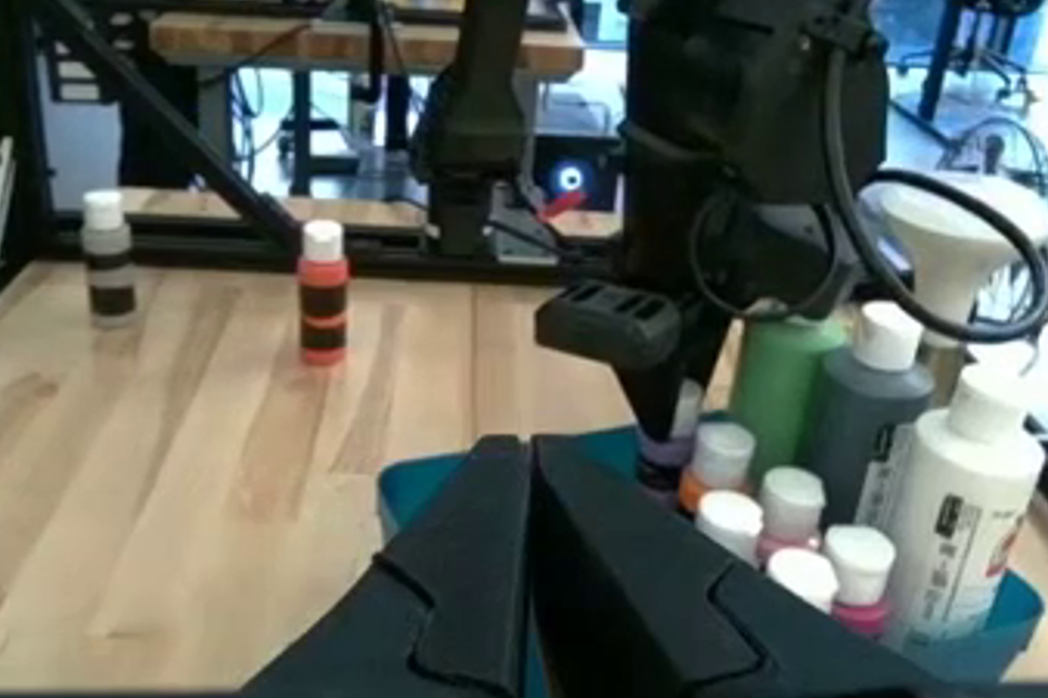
The tall white bottle @ (968,479): how long?
Options: 8 inches | 2 inches | 15 inches | 5 inches
=> 5 inches
Please report the distance between the lens and the tall white bottle @ (968,479).
Options: 15 inches | 7 inches
=> 15 inches
